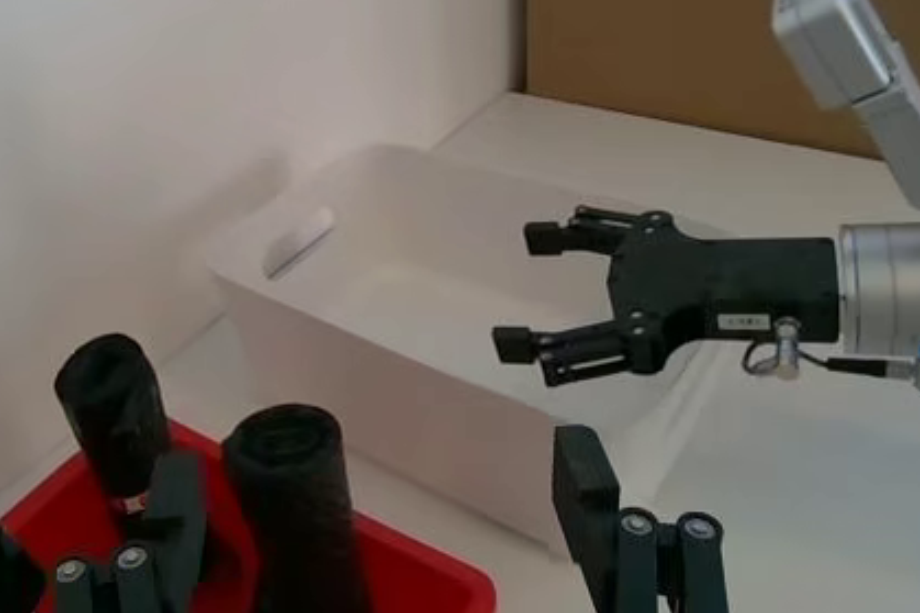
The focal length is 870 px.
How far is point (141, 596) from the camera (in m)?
0.15
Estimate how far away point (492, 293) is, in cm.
66.1
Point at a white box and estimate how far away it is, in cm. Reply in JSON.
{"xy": [369, 284], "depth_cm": 69.7}
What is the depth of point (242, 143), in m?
0.67
